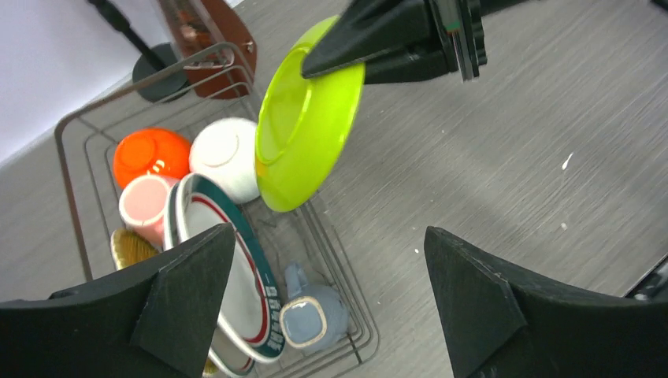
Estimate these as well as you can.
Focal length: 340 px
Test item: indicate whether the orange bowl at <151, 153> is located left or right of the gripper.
Hmm, left.
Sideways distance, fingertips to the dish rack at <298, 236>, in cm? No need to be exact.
It's 4 centimeters left.
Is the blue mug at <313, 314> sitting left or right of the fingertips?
Confirmed: left.
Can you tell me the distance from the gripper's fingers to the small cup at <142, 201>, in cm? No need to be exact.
Something like 29 centimeters.
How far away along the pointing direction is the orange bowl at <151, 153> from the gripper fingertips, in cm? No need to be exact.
Estimated 23 centimeters.
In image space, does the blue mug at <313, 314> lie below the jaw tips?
Yes.
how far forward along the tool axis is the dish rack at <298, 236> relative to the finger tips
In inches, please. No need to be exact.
The dish rack at <298, 236> is 6 inches ahead.
